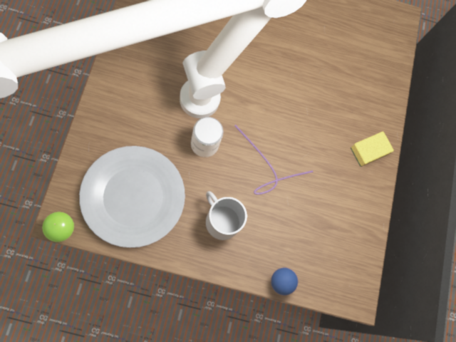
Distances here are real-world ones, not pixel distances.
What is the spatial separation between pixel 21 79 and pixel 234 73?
1.094 m

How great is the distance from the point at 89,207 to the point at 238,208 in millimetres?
368

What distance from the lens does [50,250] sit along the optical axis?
1.872 m

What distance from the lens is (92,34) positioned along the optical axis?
2.764 ft

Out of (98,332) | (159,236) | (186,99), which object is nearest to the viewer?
(159,236)

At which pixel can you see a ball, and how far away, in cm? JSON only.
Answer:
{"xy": [284, 281], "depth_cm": 118.1}

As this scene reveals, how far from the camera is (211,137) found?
47.50 inches

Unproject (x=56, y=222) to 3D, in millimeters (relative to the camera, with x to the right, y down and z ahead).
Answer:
(-399, 120, 1149)

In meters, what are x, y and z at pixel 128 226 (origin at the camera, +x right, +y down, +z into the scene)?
(-0.248, 0.139, 1.228)

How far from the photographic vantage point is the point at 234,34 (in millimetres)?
1016

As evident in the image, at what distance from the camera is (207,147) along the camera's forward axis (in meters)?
1.219

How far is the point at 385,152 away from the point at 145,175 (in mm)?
644

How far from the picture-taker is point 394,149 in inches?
54.47

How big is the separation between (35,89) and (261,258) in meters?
1.302

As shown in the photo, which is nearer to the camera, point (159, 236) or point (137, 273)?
point (159, 236)

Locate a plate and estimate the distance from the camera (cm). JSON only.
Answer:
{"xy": [132, 197], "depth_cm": 124.9}

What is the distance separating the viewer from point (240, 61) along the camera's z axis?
4.576 ft

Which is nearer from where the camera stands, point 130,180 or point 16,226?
point 130,180

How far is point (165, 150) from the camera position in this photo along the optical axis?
51.07 inches
